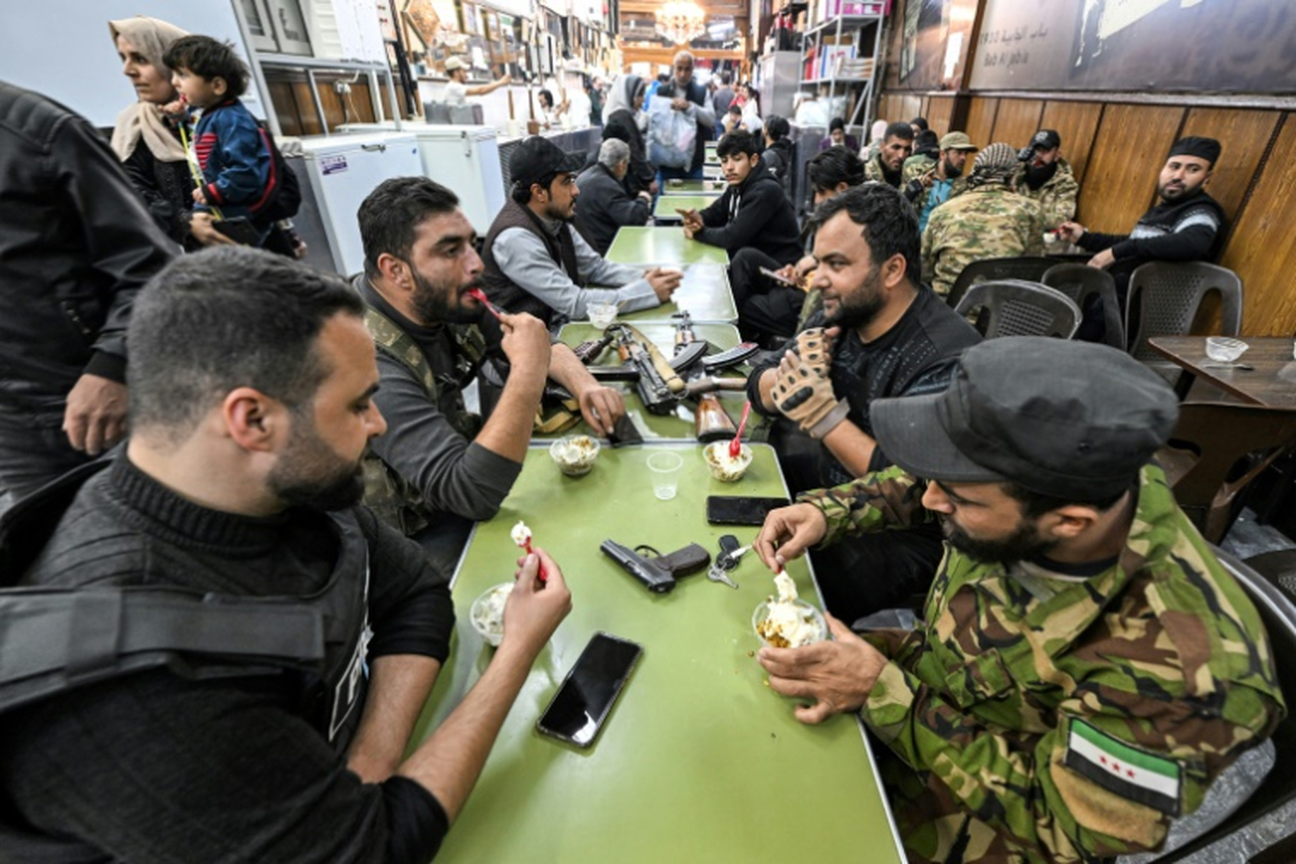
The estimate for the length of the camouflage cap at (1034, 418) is 0.285 metres.
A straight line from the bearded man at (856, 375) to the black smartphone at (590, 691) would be 0.771 metres long.
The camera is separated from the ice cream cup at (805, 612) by 0.805 metres.
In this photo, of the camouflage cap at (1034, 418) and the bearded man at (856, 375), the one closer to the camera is the camouflage cap.
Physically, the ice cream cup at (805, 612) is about 0.090 metres in length.
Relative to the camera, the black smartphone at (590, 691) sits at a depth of 0.736 metres.
